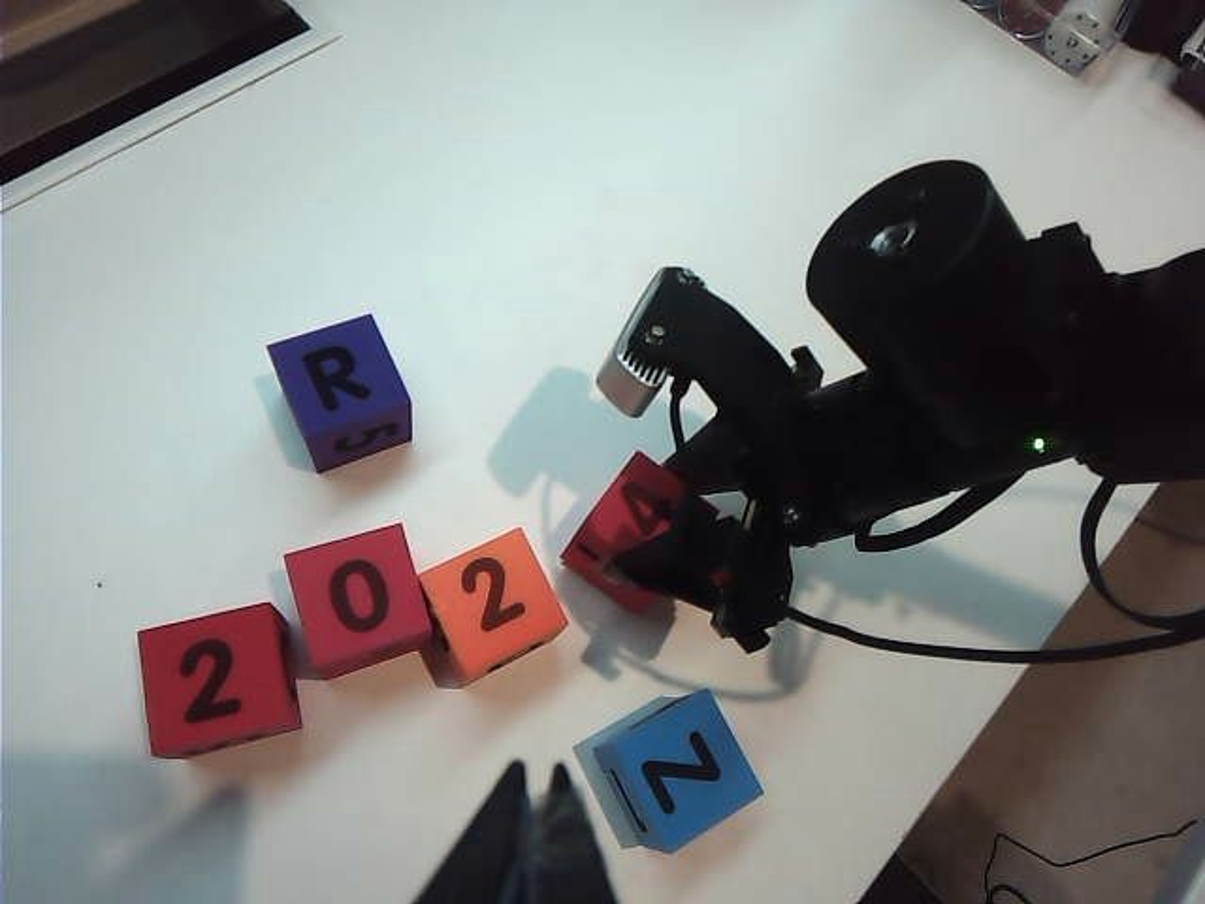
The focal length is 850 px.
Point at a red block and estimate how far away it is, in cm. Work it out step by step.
Position in the image: (219, 688)
Opposite edges: (203, 618), (232, 744)
Span in the image = √((232 − 203)² + (744 − 618)²) = 129 px
Actual span ≈ 5.2 cm
Distance from the camera = focal length × actual span / span in the image = 850 × 5.2 / 129 = 34.3 cm
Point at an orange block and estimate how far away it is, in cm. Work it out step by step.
Position in the image: (496, 607)
Opposite edges: (435, 632), (547, 577)
Span in the image = √((547 − 435)² + (632 − 577)²) = 125 px
Actual span ≈ 5.4 cm
Distance from the camera = focal length × actual span / span in the image = 850 × 5.4 / 125 = 36.7 cm
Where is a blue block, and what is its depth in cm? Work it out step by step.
Position in the image: (336, 371)
Opposite edges: (322, 328), (367, 454)
Span in the image = √((367 − 322)² + (454 − 328)²) = 134 px
Actual span ≈ 6.5 cm
Distance from the camera = focal length × actual span / span in the image = 850 × 6.5 / 134 = 41.2 cm
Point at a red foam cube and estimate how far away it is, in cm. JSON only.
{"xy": [629, 516], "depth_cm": 39.9}
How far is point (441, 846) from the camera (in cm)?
38.7
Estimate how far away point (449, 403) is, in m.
0.460
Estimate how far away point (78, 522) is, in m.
0.401
